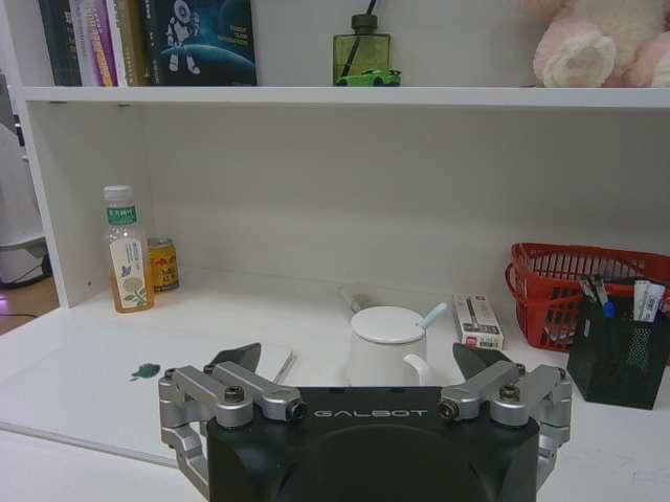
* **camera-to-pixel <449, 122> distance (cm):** 67
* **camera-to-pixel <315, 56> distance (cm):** 69
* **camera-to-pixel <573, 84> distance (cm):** 45
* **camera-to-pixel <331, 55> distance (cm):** 68
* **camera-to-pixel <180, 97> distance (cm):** 52
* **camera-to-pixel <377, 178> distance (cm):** 73
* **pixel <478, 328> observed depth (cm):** 60
